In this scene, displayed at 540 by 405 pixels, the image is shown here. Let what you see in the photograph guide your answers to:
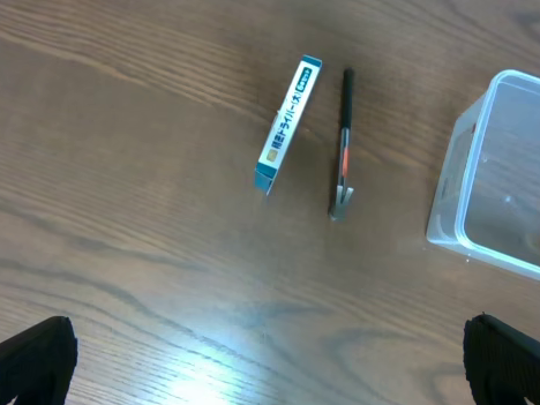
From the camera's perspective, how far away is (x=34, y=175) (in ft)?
1.415

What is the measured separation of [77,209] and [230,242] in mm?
176

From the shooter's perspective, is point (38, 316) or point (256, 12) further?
point (256, 12)

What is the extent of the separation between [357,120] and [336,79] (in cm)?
5.9

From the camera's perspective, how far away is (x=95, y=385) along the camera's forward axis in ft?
1.296

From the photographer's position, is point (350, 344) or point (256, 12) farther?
point (256, 12)

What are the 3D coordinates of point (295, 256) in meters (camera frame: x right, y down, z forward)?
(0.030, 0.061, 0.422)

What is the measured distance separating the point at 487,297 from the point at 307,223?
0.222 m

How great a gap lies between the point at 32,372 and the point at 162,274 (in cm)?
35.4

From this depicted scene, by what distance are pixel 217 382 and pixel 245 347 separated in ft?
0.149

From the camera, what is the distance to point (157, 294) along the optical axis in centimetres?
41.2

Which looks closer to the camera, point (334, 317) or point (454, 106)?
point (334, 317)

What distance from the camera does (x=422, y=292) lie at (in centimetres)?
41.8

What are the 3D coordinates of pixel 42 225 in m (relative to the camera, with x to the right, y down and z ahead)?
(-0.253, 0.026, 0.422)

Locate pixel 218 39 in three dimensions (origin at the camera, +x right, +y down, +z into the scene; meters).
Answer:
(-0.063, -0.202, 0.466)

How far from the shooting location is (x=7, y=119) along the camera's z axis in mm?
442

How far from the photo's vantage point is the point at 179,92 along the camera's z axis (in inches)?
17.83

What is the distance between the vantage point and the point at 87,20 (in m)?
0.466

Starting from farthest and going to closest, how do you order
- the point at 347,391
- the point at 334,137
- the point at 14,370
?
the point at 334,137, the point at 347,391, the point at 14,370

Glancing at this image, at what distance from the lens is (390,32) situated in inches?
18.64

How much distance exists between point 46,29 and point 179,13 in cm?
16.3

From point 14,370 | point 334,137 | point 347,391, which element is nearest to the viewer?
point 14,370

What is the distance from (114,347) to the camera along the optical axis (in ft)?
1.318
